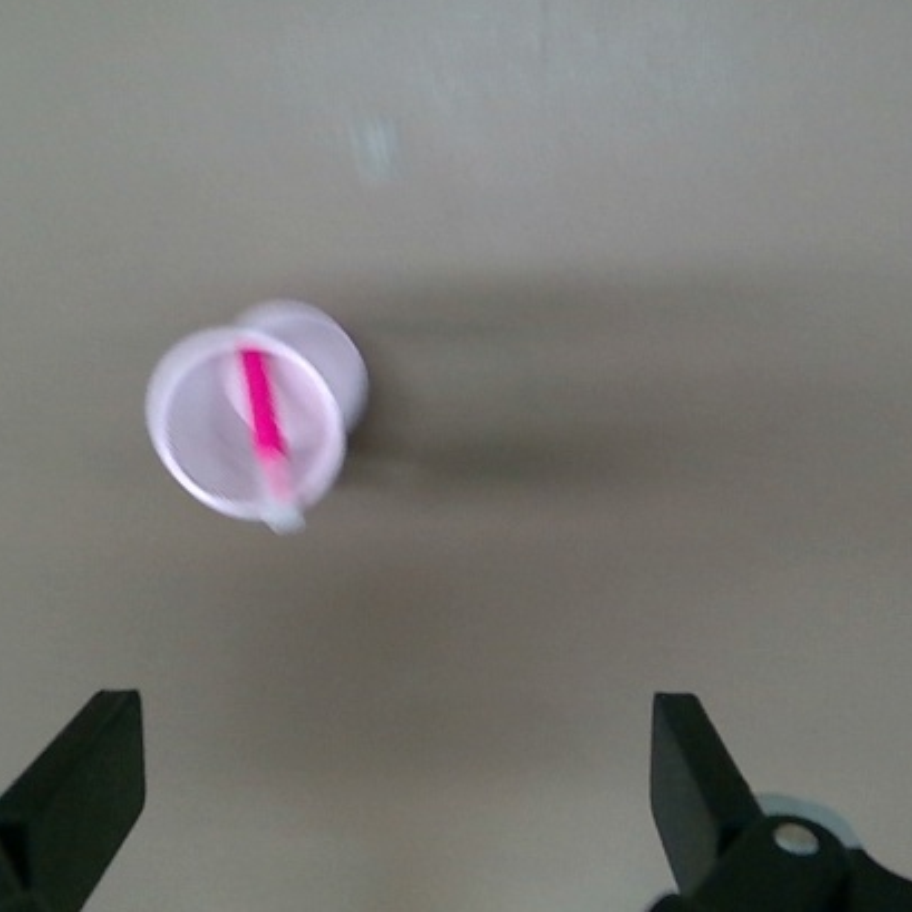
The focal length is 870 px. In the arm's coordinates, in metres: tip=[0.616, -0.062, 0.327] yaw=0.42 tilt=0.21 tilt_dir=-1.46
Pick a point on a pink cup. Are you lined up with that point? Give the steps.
Pink cup: at (255, 409)
Where the gripper would land: (473, 326)
Error right in the image ≈ -0.113 m
Error up in the image ≈ -0.032 m
Image right, in the arm's axes = (cos(yaw), sin(yaw)) = (cos(0.42), sin(0.42)) = (0.913, 0.408)
Image up, in the arm's axes = (-sin(yaw), cos(yaw)) = (-0.408, 0.913)
Move = error right · image right + error up · image up = -0.113 · (0.913, 0.408) + (-0.032) · (-0.408, 0.913) = (-0.090, -0.075) m
Target = tip + move = (0.616, -0.062) + (-0.090, -0.075) = (0.526, -0.137) m
Length of the move = √((-0.090)² + (-0.075)²) = 0.117 m
Lined up (within 0.02 m)? 0.117 ≥ 0.02, so no
